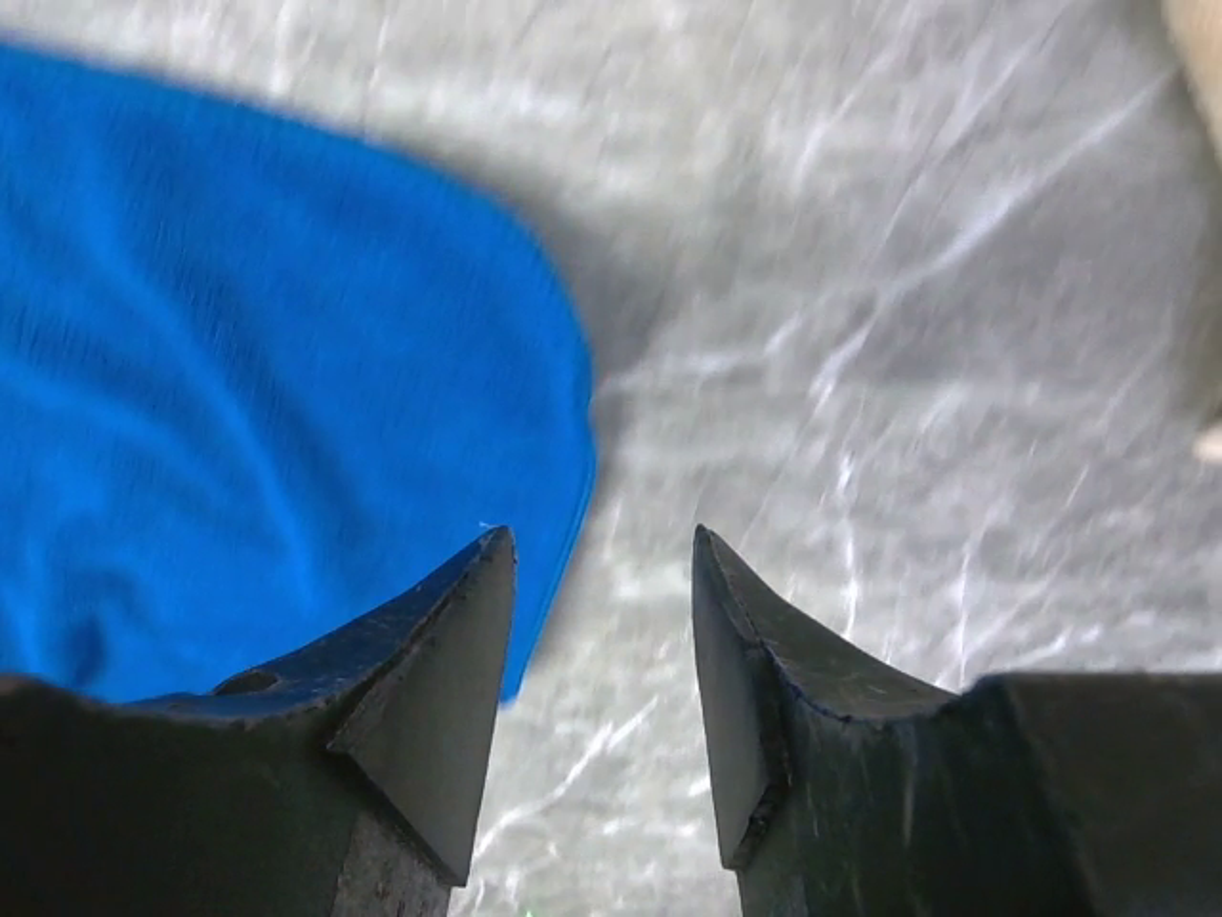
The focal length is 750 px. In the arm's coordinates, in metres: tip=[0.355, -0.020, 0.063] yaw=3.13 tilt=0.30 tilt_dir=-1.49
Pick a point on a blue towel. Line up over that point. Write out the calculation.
Blue towel: pixel (294, 363)
Going straight down, the gripper lands at: (613, 416)
Offset right in the picture: about -0.079 m
Offset up in the picture: about 0.015 m
Picture right, in the arm's axes = (cos(yaw), sin(yaw)) = (cos(3.13), sin(3.13)) = (-1.000, 0.012)
Picture up, in the arm's axes = (-sin(yaw), cos(yaw)) = (-0.012, -1.000)
Move = offset right * picture right + offset up * picture up = -0.079 * (-1.000, 0.012) + 0.015 * (-0.012, -1.000) = (0.079, -0.016) m
Goal = tip + move = (0.355, -0.020) + (0.079, -0.016) = (0.434, -0.036) m
Distance to move = sqrt(0.079^2 + (-0.016)^2) = 0.081 m
Lined up to begin with (within 0.02 m)? 0.081 >= 0.02, so no
